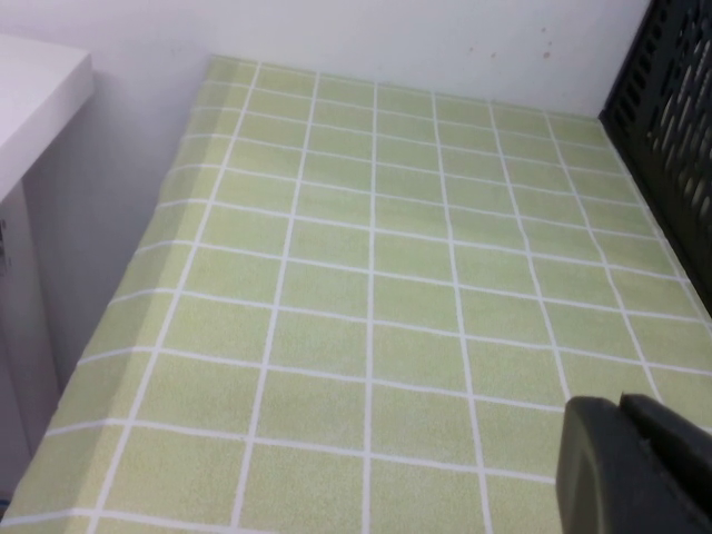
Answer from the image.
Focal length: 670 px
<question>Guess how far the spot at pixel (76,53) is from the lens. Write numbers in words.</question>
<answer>forty-eight centimetres</answer>
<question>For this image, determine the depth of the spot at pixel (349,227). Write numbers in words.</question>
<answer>thirty-six centimetres</answer>
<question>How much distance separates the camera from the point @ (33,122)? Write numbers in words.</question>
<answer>forty-two centimetres</answer>
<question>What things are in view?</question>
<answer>A green cloth with white grid lines, a pale wall, a white piece of furniture, a black perforated object and part of a dark gripper.</answer>
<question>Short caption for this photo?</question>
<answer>Green checked cloth beside a white wall</answer>
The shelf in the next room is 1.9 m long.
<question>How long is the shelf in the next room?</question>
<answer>The shelf is 1.9 m long.</answer>
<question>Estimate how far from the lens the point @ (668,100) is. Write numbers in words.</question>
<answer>forty-three centimetres</answer>
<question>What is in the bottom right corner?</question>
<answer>It's a dark gripper jaw, partly in view.</answer>
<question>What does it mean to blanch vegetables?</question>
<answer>Boil briefly, then chill in ice water</answer>
